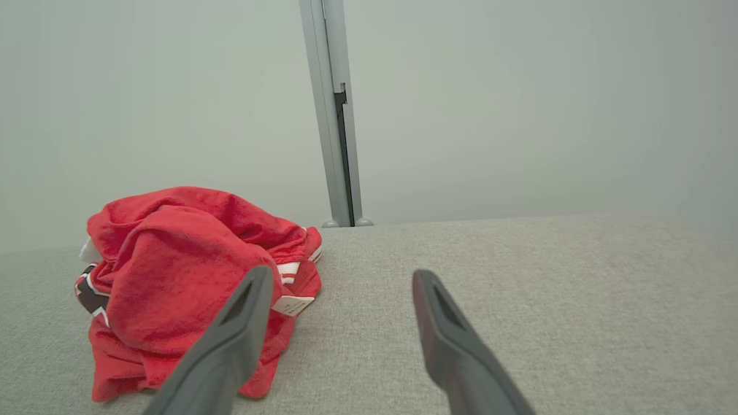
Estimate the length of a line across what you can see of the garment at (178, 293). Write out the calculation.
Physical size ≈ 16.3 cm
Endpoints: (77, 296), (319, 289)
Size in pixels = √((319 - 77)² + (296 - 289)²) = 242 px
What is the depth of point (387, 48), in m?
0.558
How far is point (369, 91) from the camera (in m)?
0.594
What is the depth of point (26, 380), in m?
0.256
